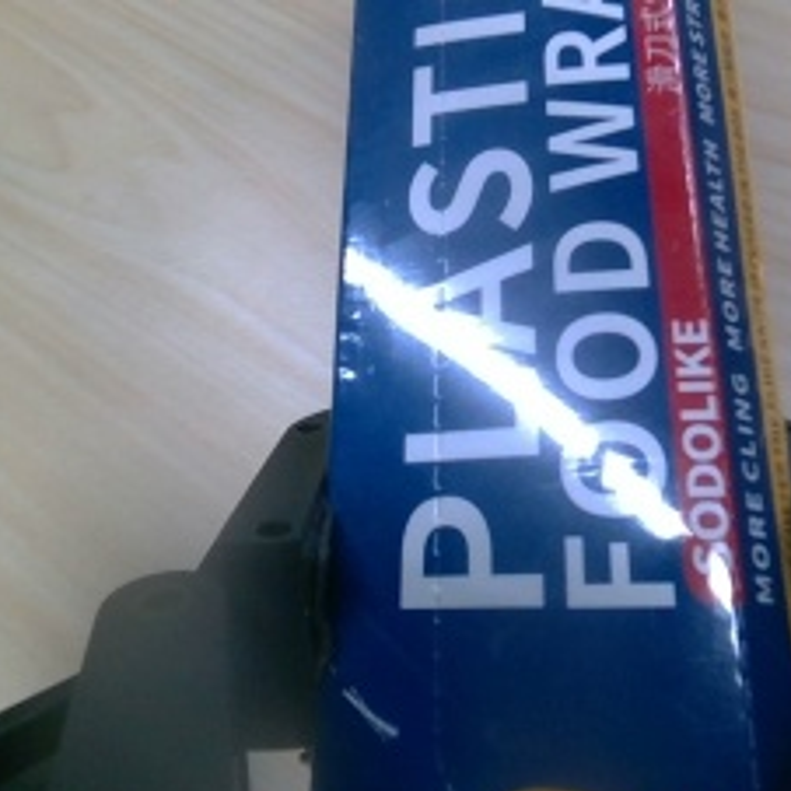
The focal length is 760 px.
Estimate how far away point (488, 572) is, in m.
0.07
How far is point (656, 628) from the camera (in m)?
0.07
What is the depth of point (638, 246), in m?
0.08
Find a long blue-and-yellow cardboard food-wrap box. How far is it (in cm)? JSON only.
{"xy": [568, 698], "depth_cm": 6.9}
